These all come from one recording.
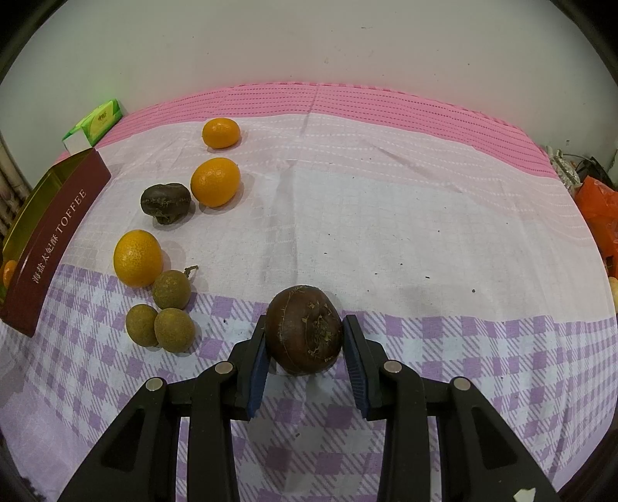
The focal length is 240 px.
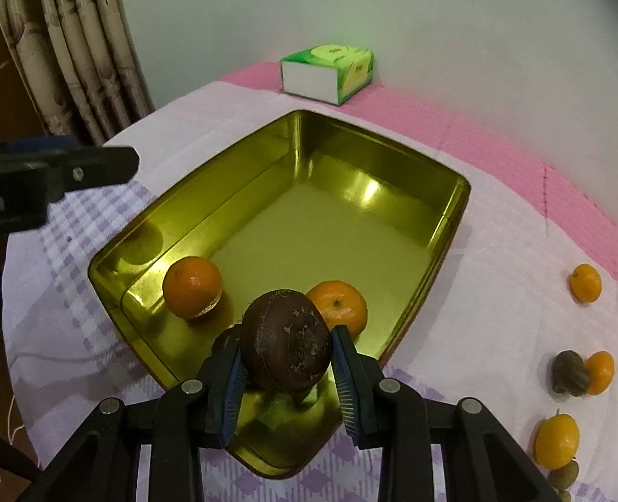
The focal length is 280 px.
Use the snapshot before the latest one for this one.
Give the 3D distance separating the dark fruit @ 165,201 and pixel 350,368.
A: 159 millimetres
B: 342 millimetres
A
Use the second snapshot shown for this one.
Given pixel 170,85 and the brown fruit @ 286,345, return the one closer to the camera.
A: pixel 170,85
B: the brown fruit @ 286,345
B
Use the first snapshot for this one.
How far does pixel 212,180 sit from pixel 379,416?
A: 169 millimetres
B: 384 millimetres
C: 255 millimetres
A
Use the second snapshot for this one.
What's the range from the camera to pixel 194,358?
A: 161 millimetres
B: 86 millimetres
A
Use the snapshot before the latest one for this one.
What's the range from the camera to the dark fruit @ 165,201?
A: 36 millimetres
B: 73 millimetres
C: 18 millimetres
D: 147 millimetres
D
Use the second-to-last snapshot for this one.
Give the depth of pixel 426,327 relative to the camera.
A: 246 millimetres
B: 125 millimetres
B
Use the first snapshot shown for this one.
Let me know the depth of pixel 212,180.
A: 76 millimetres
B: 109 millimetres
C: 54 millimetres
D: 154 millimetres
D
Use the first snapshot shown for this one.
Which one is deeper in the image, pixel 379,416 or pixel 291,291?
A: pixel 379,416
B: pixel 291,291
B
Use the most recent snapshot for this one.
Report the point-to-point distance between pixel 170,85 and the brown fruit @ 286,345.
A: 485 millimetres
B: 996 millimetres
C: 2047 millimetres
B
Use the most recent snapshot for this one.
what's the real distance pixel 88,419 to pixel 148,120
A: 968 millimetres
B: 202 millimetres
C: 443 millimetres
C
